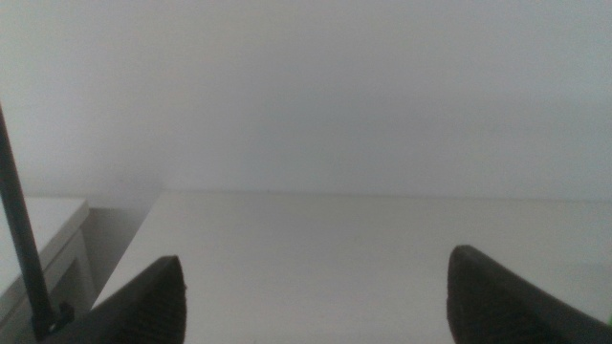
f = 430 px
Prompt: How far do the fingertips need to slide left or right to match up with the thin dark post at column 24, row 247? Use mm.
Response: 281 to the left

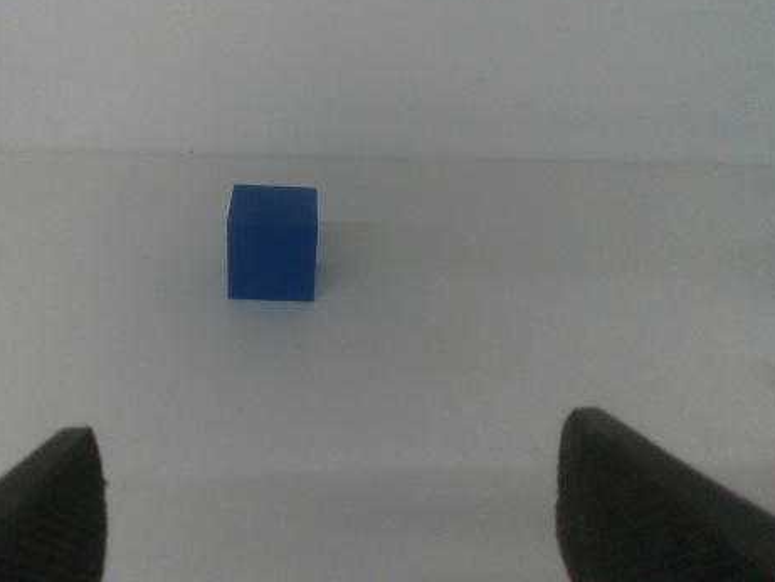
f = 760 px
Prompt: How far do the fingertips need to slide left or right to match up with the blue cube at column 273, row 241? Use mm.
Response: 26 to the left

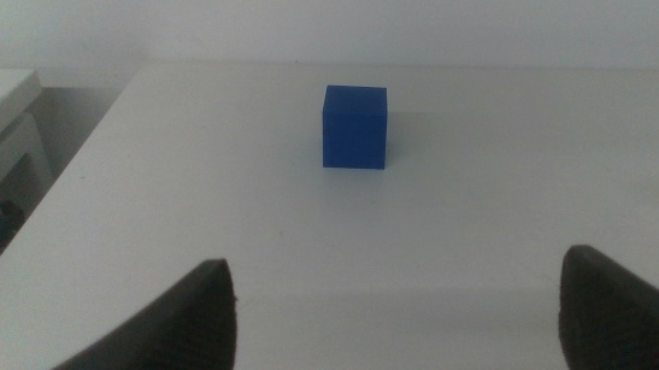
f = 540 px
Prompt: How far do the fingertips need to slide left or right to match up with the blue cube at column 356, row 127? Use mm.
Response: 26 to the left

